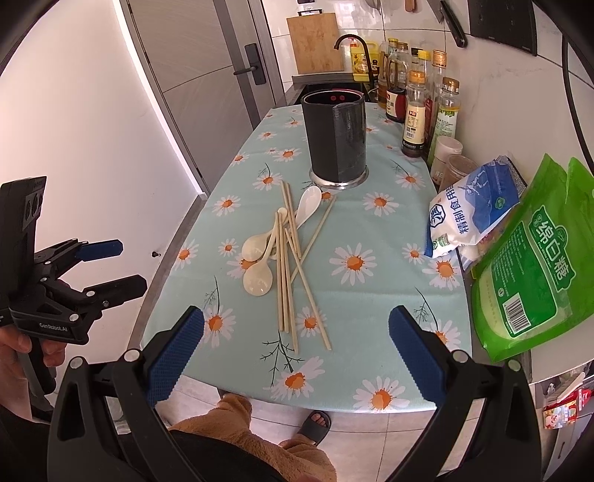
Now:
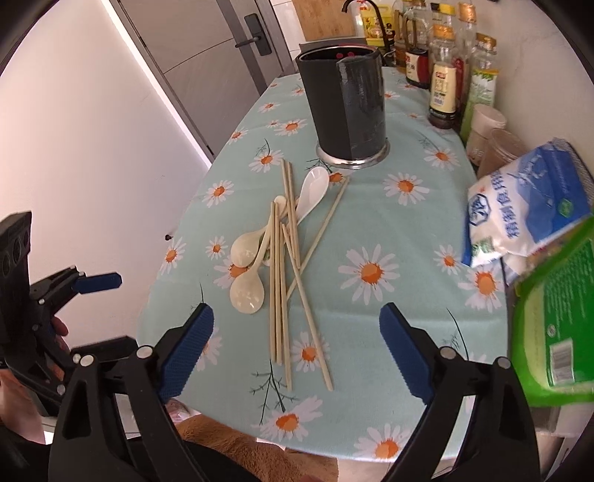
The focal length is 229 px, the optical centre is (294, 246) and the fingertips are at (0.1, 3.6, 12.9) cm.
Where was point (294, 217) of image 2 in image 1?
[294, 223]
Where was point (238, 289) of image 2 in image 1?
[250, 277]
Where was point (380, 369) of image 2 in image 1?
[368, 333]
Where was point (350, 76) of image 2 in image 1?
[342, 117]
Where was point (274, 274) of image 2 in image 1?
[280, 265]
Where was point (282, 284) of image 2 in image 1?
[287, 272]
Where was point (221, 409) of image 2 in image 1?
[233, 378]
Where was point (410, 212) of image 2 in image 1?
[384, 221]
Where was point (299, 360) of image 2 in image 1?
[302, 328]
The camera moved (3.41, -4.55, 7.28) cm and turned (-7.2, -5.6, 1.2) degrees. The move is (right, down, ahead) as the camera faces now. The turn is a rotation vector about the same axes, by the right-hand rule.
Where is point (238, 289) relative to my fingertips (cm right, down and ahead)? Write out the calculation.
In image 1: (250, 277)
Lens distortion: small
With the camera's turn undone = (250, 277) rotated by (7.2, 5.6, -1.2) degrees = (274, 248)
Disparity in y = 248 − 289 = -41 px
Pixels from centre = 248 − 246 = 2 px
Depth = (focal length × move down − pixels from centre × move ahead) / disparity = (229 × (-4.55) − 2 × 7.28) / (-41) = (-1041.95 − 14.56) / (-41) = -1056.51 / (-41) = 25.8 cm
Right of the camera ≈ -6.6 cm
Down from the camera ≈ 5.0 cm
Offset = (right, down, depth) − fingertips = (-6.6, 5.0, 25.8) − (0.1, 3.6, 12.9) = (-6.7, 1.4, 12.9) cm
Between the fingers? no
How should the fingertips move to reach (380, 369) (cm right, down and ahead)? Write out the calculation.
In image 1: (368, 333)
Lens distortion: too large to triangulate
Estimated depth ≈ 17.9 cm
Right of the camera ≈ 8.0 cm
Down from the camera ≈ 11.5 cm
Offset = (right, down, depth) − fingertips = (8.0, 11.5, 17.9) − (0.1, 3.6, 12.9) = (7.9, 7.9, 5.0) cm
Between the fingers? no
